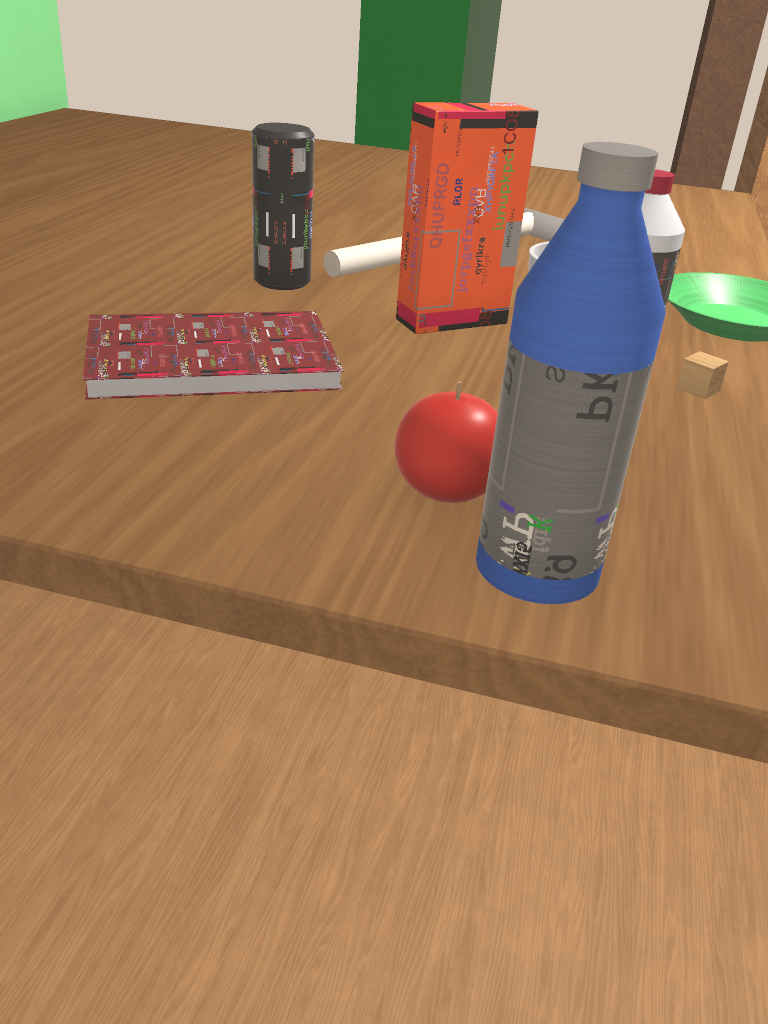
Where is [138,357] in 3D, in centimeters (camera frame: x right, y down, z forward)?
(-17.2, -10.8, 62.0)

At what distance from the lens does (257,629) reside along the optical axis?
17.29 inches

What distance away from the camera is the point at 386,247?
2.838 ft

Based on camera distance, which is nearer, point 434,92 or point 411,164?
point 411,164

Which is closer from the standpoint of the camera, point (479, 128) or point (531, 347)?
point (531, 347)

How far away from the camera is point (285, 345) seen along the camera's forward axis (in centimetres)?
65.7

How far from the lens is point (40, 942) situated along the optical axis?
97.7cm

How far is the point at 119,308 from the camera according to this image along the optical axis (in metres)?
0.739

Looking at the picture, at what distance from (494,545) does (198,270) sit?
1.706 feet

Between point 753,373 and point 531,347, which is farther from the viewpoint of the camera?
point 753,373

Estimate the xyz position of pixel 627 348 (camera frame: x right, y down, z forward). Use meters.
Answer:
(0.101, -0.068, 0.369)

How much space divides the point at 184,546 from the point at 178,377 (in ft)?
0.600

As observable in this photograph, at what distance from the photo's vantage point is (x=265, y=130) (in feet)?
2.413

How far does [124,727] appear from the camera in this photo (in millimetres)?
1248

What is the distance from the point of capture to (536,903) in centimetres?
105.9

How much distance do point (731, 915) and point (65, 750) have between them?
87.8 centimetres

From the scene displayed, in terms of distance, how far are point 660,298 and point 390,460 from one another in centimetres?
21.7

